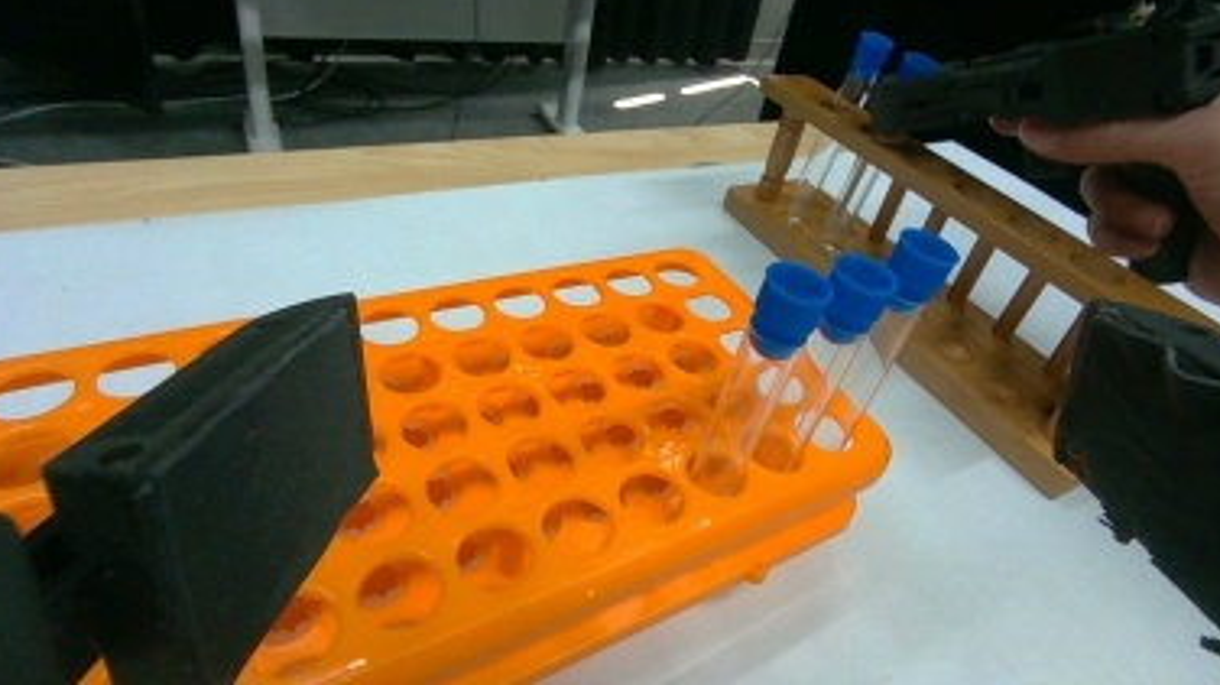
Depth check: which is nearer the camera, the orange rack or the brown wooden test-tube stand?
the orange rack
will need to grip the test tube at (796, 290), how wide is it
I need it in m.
about 0.014 meters
